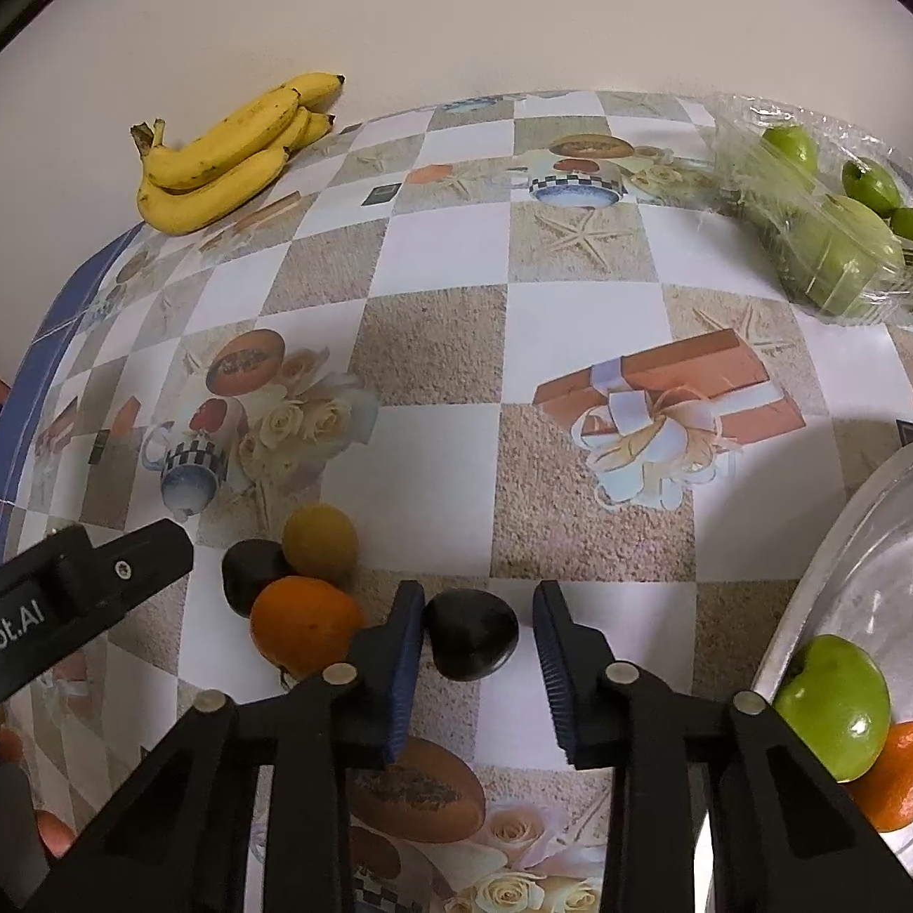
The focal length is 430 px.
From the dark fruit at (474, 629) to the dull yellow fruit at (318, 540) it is 57 millimeters.
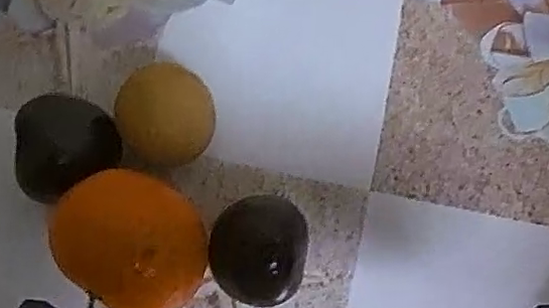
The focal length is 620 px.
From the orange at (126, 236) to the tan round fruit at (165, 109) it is 35 millimeters.
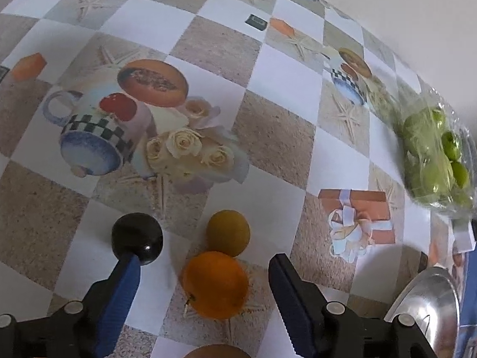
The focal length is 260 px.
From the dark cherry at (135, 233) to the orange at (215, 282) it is 46 millimeters.
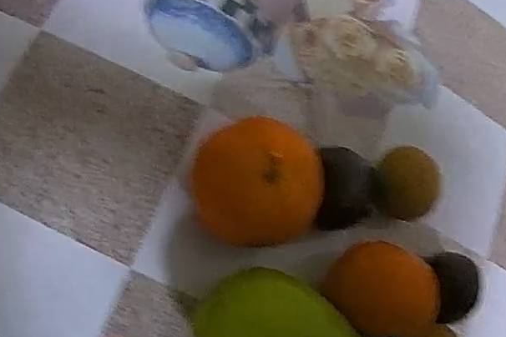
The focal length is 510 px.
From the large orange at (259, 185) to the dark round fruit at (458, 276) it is 84 millimeters.
